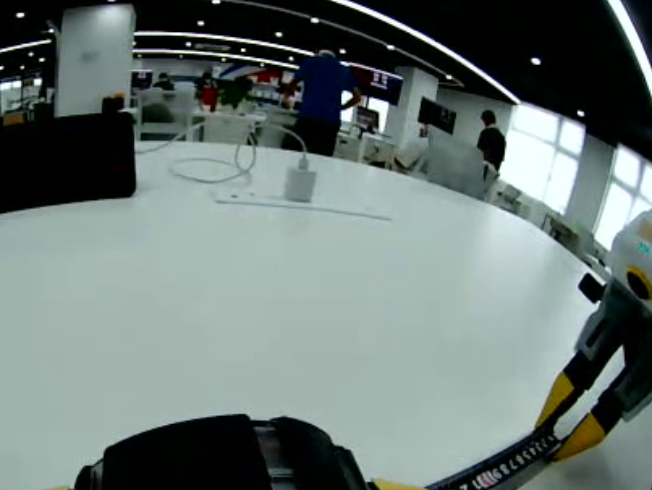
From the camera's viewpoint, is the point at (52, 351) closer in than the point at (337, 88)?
Yes.
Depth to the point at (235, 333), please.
Approximately 0.219 m.
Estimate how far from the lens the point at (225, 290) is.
Approximately 0.263 m.
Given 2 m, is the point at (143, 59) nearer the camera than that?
No.
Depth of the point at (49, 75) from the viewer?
Approximately 3.715 m.
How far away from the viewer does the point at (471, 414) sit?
Approximately 0.208 m.
